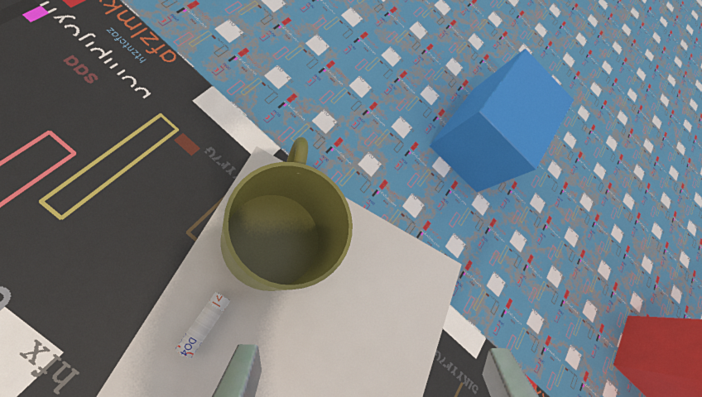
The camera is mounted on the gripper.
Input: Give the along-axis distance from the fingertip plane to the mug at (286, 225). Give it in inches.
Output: 7.5 inches
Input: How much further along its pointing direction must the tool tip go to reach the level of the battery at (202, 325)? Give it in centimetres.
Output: 11.0 centimetres
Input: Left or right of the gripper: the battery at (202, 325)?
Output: left
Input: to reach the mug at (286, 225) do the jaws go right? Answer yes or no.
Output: no
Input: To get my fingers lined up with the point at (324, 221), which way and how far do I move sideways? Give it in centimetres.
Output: left 3.3 centimetres
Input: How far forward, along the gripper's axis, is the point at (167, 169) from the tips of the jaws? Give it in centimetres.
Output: 19.6 centimetres
